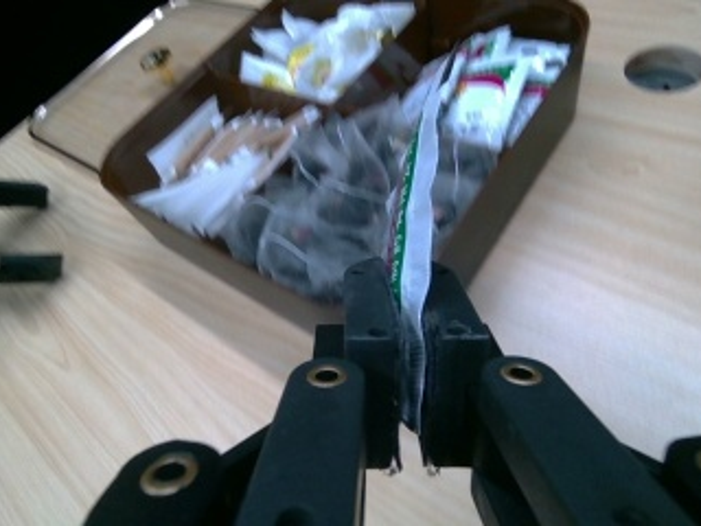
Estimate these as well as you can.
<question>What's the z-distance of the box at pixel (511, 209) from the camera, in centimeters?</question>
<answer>It's about 27.9 cm away.</answer>
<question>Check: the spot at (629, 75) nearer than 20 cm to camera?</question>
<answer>no</answer>
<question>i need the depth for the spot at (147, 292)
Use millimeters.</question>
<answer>It's 335 mm away.</answer>
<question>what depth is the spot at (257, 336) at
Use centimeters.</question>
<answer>The camera is 29.1 cm from the spot at (257, 336).</answer>
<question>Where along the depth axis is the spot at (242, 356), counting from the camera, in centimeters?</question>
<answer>Close to 28.6 cm.</answer>
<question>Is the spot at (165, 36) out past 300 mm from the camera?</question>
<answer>yes</answer>
